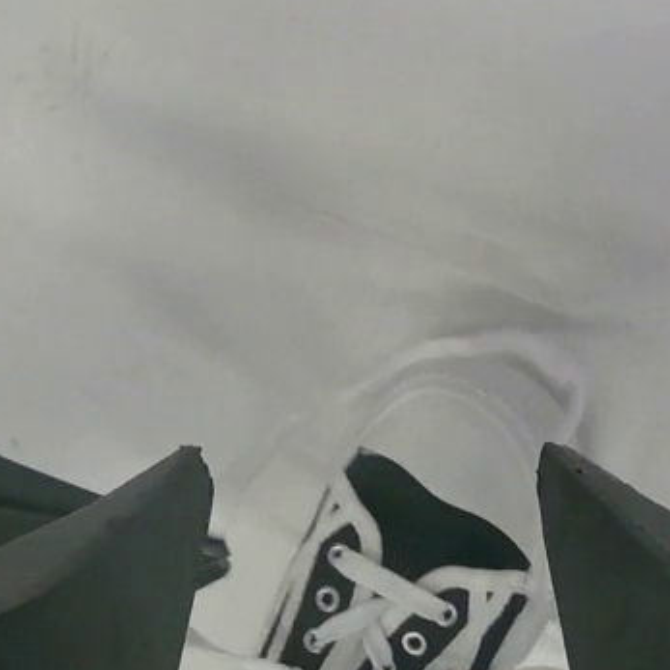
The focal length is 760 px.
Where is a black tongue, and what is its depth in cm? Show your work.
Pixel: (431, 533)
Opposite edges: (401, 574), (446, 504)
Span in the image = √((446 − 401)² + (574 − 504)²) = 83 px
Real span ≈ 3.0 cm
Depth = focal length × real span ÷ span in the image = 760 × 3.0 ÷ 83 = 27.5 cm
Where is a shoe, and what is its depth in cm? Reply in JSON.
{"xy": [414, 601], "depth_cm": 26.4}
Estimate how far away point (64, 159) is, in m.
0.383
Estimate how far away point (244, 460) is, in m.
0.346
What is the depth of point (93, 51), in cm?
37.3
